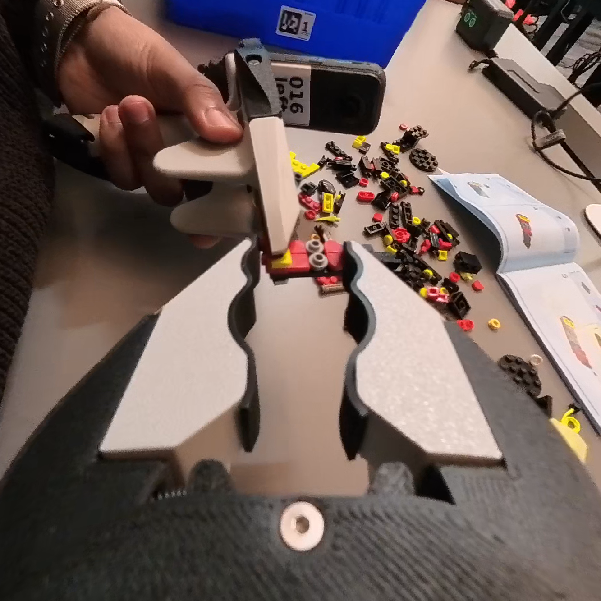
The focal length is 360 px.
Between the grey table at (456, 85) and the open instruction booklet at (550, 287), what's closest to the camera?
the open instruction booklet

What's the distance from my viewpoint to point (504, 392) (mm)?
75 mm

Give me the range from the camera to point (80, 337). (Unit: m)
0.199 m

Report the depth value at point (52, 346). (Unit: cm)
19.3 cm

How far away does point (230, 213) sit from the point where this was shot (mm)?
185 mm

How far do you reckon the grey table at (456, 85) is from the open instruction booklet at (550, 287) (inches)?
13.6 in

